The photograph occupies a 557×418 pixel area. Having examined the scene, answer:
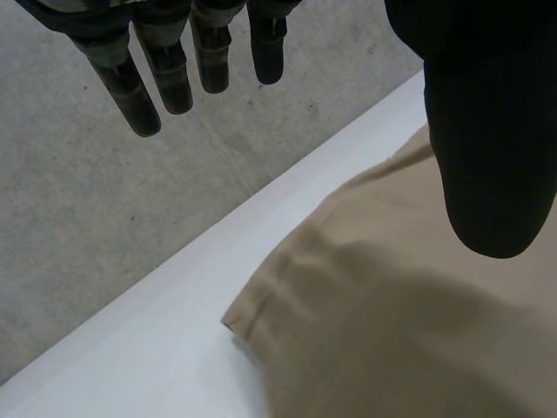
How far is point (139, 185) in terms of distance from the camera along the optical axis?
2.012 ft

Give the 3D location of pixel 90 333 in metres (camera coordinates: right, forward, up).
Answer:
(-0.298, 0.537, -0.194)

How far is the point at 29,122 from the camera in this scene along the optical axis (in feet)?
1.775

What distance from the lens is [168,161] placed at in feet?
2.060

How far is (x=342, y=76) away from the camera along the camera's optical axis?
29.44 inches

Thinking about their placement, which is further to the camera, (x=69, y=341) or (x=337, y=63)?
(x=337, y=63)

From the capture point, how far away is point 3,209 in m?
0.540

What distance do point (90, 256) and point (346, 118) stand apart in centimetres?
58.3

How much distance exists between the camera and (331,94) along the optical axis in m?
0.741

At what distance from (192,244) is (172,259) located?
0.148ft

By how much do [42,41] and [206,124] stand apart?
282 mm

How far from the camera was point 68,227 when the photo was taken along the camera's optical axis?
22.73 inches

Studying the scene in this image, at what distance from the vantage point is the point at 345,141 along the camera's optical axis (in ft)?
2.153

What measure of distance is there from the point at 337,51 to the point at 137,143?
0.459 metres

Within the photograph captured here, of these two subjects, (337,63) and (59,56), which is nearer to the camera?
(59,56)

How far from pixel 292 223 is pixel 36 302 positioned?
462mm

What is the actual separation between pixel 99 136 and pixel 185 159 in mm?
148

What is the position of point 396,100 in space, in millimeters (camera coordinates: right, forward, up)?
(251, 730, 239)

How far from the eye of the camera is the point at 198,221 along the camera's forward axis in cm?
66.0

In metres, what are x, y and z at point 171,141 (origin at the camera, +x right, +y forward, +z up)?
(-0.197, 0.626, 0.129)
